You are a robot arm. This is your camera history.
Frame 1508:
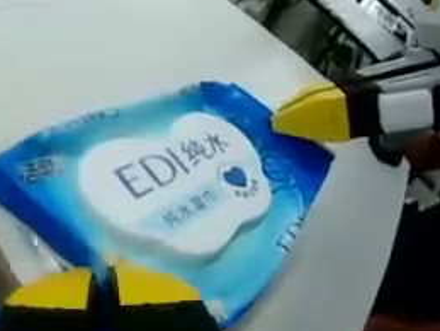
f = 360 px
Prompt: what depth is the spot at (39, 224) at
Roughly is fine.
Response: around 13 cm

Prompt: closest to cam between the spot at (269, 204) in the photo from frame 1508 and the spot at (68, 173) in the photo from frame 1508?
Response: the spot at (68, 173) in the photo from frame 1508

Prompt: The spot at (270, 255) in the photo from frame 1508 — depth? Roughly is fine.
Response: around 17 cm

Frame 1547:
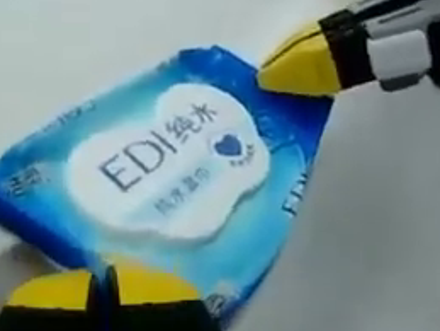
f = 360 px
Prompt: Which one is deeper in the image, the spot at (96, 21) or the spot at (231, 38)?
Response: the spot at (231, 38)

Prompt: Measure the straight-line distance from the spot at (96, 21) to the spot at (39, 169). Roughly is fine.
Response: around 20 cm

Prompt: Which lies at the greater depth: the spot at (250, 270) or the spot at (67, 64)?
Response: the spot at (67, 64)

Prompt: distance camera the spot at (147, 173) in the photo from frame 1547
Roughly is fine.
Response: around 15 cm

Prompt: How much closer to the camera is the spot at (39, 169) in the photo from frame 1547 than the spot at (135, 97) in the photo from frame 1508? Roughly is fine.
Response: 25 cm

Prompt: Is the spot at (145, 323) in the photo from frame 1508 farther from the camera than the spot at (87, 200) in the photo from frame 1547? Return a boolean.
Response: false

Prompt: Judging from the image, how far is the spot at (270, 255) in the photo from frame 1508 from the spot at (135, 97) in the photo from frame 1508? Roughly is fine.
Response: around 26 cm

